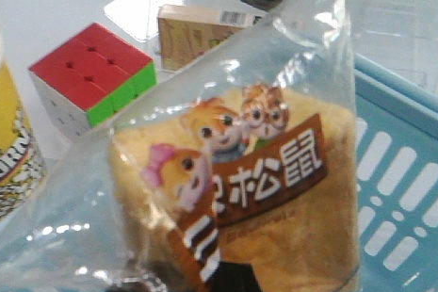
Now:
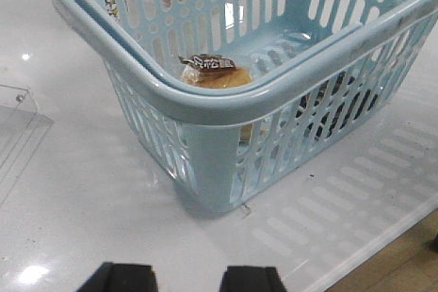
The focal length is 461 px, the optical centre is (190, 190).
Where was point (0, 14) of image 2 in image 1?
out of view
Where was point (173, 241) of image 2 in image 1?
out of view
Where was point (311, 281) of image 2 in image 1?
out of view
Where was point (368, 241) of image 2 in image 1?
out of view
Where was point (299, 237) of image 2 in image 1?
out of view
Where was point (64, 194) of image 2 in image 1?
out of view
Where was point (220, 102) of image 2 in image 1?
out of view
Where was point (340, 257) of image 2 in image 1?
out of view
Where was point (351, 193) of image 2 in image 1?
out of view
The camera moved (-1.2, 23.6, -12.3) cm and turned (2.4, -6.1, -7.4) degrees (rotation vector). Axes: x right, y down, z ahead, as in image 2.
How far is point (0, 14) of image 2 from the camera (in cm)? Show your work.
Same point in image 1: out of view, so can't triangulate
Depth ≈ 64.4 cm
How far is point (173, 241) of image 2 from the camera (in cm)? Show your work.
Same point in image 1: out of view, so can't triangulate
Depth ≈ 43.0 cm
